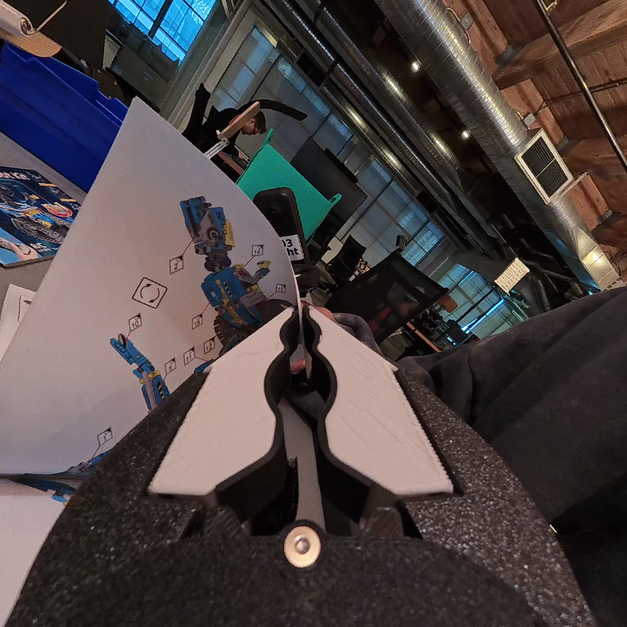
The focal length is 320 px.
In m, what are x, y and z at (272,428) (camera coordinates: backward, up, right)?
(-0.075, -0.028, -0.010)

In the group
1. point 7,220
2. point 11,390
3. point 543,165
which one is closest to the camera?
point 11,390

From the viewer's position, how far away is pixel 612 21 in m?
2.440

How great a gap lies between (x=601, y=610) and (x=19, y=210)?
0.591 m

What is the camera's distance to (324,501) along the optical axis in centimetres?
28.2

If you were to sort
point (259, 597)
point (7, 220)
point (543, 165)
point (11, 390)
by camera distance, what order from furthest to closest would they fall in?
1. point (543, 165)
2. point (7, 220)
3. point (11, 390)
4. point (259, 597)

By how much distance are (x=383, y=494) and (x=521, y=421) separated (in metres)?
0.347

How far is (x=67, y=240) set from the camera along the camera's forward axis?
0.118m

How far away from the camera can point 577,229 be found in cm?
387.1

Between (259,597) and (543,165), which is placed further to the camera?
(543,165)

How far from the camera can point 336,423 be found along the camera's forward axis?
77 millimetres

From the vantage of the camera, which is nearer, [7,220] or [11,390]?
[11,390]

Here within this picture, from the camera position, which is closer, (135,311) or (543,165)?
(135,311)

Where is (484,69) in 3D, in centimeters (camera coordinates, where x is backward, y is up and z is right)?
(-320.2, 223.7, 157.9)

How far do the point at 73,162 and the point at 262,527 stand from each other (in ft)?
1.644

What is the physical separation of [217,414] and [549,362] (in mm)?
382

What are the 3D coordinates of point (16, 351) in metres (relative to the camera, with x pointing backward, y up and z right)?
(-0.122, -0.015, -0.117)

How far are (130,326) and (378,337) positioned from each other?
1285mm

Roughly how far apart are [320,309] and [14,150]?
429mm

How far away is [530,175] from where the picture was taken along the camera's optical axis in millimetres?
3502

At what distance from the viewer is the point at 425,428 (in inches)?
2.97

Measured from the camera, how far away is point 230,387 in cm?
8.6

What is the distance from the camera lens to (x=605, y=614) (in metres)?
0.212
